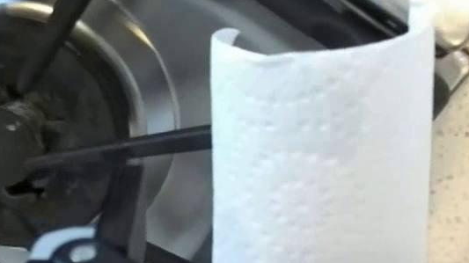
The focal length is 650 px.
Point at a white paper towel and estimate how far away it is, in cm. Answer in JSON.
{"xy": [319, 112], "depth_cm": 19.6}
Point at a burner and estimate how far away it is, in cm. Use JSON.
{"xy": [3, 204], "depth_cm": 32.2}
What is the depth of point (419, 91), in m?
0.20
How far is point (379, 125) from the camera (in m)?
0.20
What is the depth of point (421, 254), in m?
0.23
